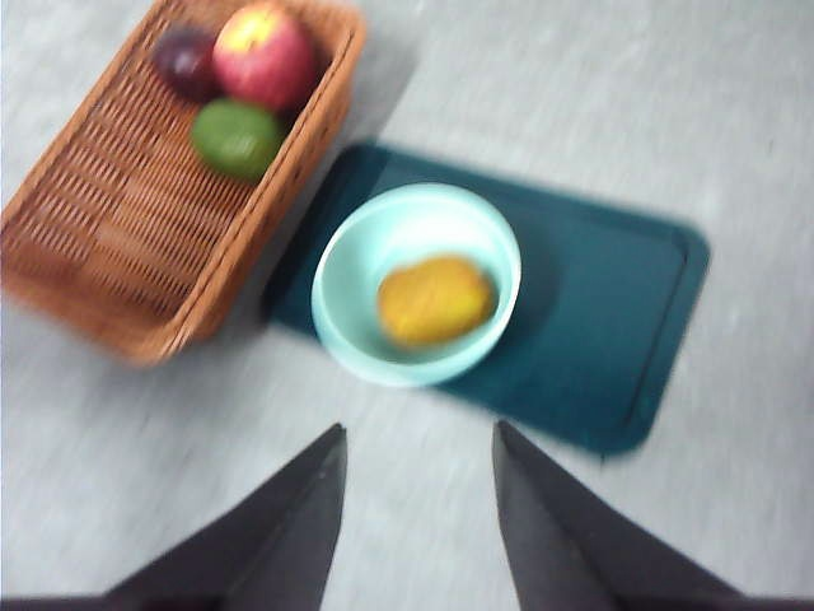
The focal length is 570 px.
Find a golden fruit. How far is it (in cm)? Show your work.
Position in the image: (238, 139)
Opposite edges: (219, 171), (252, 104)
Size in the image = √((252 − 219)² + (171 − 104)²) = 75 px
Actual size ≈ 5.3 cm
Distance from the camera = focal length × actual size / size in the image = 570 × 5.3 / 75 = 40.3 cm
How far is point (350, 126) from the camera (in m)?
0.456
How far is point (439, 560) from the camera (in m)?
0.327
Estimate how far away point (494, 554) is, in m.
0.323
